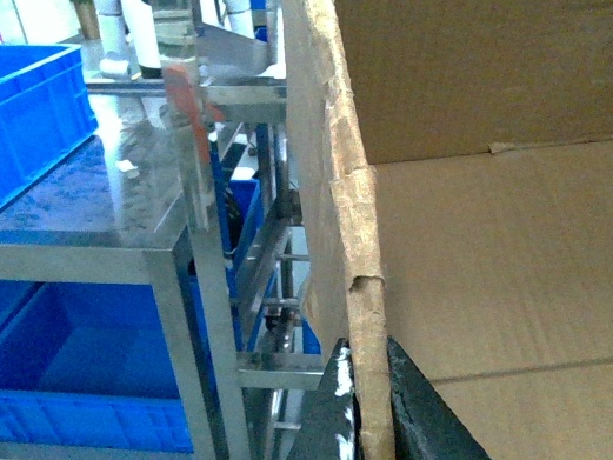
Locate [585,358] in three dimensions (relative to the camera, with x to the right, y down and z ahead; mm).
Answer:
(157, 73, 260)

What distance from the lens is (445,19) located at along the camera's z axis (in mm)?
239

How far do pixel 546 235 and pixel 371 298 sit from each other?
265 millimetres

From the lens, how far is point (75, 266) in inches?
25.41

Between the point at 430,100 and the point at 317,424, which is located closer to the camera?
the point at 317,424

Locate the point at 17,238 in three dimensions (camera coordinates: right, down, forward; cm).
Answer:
(-39.0, 1.1, 65.4)

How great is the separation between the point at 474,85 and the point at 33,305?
1087mm

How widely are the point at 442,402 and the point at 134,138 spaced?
1.022 m

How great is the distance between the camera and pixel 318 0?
0.405 ft

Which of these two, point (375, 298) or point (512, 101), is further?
point (512, 101)

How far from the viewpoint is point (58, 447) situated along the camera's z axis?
0.933 metres

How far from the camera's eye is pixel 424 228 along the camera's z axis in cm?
31.3

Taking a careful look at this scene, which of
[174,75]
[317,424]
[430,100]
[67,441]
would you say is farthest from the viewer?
[67,441]

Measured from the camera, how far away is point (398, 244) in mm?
308

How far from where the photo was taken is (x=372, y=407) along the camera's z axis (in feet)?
0.256

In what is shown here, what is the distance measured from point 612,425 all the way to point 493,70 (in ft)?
0.669

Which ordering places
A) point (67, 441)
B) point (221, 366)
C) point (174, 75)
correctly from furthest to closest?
point (67, 441)
point (221, 366)
point (174, 75)

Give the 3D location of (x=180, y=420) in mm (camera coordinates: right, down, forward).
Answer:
(-231, 351, 870)

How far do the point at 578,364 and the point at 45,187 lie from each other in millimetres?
828

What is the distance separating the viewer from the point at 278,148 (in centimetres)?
133.1

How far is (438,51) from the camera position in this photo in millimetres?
257

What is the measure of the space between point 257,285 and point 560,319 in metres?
0.786

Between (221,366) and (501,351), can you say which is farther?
(221,366)
